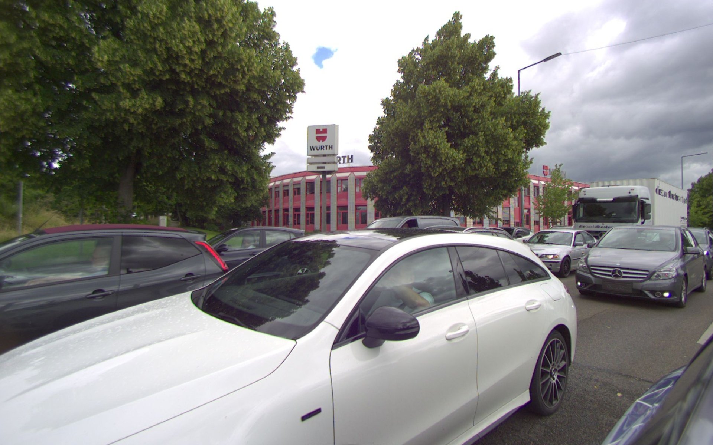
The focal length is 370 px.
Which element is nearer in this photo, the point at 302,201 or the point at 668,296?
the point at 668,296

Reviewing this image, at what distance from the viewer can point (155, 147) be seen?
9.53 m

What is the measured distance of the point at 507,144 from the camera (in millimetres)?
16210

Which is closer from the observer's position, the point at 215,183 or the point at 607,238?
the point at 607,238

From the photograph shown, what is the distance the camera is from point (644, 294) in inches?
267

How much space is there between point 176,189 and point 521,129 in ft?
48.4

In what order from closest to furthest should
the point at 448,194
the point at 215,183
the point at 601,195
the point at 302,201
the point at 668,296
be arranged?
1. the point at 668,296
2. the point at 215,183
3. the point at 601,195
4. the point at 448,194
5. the point at 302,201

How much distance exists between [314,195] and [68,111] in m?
32.2

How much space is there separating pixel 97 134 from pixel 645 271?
13.2 meters

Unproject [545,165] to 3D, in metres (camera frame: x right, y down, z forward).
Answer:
(25.27, -6.64, 48.01)

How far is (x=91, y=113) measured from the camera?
29.2 ft

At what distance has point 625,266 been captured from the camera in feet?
23.2

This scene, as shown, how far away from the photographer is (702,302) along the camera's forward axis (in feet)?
23.4

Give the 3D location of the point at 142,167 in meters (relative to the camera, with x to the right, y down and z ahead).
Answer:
(-5.89, -1.37, 10.35)

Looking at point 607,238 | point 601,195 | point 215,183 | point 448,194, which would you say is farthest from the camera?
point 448,194

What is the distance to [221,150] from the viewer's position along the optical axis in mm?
11046

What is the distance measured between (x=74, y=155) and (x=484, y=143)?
48.9ft

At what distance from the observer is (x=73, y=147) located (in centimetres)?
1015

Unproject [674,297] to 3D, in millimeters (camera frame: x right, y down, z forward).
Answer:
(5852, 1375, 6675)

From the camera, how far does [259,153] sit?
13450mm

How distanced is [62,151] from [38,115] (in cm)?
310

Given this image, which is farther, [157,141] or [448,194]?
[448,194]

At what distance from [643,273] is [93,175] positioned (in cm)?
1476
